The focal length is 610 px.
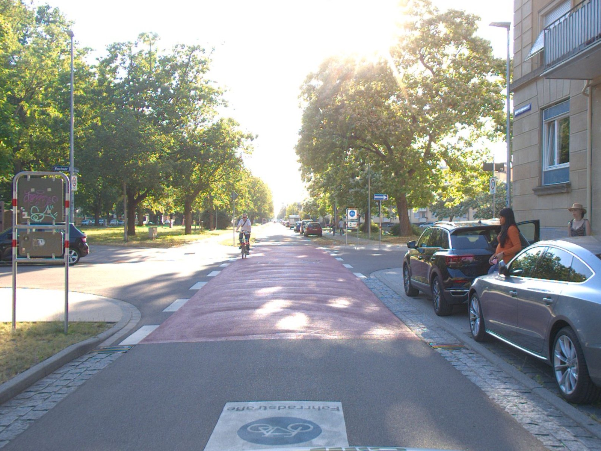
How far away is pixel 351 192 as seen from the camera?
181ft

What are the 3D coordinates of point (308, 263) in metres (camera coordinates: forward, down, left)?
(21.57, 1.29, -0.30)

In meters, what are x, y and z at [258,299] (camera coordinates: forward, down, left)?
(12.21, 1.42, 0.83)

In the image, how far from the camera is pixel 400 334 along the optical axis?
863 centimetres

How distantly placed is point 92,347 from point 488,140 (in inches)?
1594

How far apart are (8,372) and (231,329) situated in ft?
10.8

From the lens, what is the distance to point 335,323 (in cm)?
955

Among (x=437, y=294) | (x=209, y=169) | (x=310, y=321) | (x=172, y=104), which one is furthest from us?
(x=209, y=169)

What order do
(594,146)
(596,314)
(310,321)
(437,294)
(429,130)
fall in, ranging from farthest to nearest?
(429,130), (594,146), (437,294), (310,321), (596,314)

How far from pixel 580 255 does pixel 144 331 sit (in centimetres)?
635

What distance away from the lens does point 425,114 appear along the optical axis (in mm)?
38307

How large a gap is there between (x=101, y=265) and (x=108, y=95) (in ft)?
74.2

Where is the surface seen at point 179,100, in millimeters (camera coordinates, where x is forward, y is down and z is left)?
(44332, -8619, 8737)

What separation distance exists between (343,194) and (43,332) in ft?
189

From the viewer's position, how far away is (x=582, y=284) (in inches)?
213

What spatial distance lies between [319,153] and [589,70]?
31.7 meters

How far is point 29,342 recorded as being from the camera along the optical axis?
8.23 meters

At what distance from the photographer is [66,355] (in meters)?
7.21

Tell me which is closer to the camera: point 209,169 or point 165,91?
point 165,91

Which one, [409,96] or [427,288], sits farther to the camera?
[409,96]

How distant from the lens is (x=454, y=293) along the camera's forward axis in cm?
980

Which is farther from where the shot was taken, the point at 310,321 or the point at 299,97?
the point at 299,97

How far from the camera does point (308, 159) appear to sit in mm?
40438
